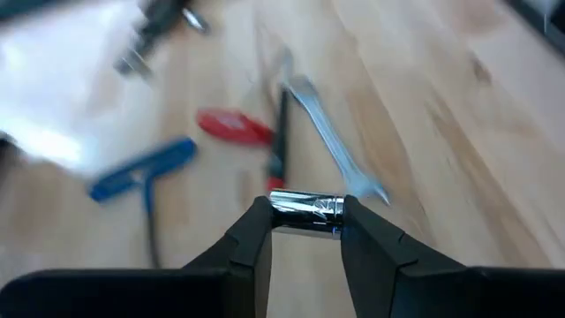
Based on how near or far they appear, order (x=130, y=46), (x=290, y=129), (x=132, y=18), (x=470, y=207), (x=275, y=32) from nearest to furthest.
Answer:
(x=470, y=207)
(x=290, y=129)
(x=275, y=32)
(x=130, y=46)
(x=132, y=18)

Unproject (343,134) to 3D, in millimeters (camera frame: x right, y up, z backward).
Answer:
(48, 21, -230)

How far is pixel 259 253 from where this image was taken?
0.213ft

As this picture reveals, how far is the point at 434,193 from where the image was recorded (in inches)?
7.47

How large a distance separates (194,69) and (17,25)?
433mm

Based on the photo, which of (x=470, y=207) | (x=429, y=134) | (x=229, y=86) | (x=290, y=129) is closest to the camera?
(x=470, y=207)

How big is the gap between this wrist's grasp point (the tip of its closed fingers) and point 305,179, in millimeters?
108

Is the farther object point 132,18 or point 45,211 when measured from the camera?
point 132,18

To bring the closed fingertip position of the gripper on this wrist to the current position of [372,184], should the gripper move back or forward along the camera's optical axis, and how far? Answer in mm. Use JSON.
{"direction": "forward", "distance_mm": 92}

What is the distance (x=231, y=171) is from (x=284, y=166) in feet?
0.16

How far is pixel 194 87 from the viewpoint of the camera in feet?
0.99

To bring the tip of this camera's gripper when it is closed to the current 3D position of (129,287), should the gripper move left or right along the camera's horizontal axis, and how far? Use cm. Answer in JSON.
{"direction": "left", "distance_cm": 2.9}

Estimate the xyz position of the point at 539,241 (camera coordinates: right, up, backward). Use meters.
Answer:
(0.147, -0.046, -0.162)

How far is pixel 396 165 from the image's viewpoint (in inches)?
8.10

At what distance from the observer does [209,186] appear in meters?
0.23

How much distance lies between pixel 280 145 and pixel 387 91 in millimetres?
104

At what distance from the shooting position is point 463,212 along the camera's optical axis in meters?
0.18

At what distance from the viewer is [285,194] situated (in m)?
0.10

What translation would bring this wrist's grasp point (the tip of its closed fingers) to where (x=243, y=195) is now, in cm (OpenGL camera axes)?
(-4.2, -0.8, -11.2)

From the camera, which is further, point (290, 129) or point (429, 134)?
point (290, 129)

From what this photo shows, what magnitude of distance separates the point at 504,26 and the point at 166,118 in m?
0.32

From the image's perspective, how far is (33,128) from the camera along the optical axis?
0.33 m

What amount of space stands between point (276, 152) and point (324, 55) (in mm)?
124

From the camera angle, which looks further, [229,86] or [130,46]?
[130,46]

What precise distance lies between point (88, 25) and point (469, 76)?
20.43 inches

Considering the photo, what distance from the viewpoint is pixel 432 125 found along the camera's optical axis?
0.708ft

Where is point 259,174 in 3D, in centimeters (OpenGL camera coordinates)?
(-2.0, -1.0, -22.9)
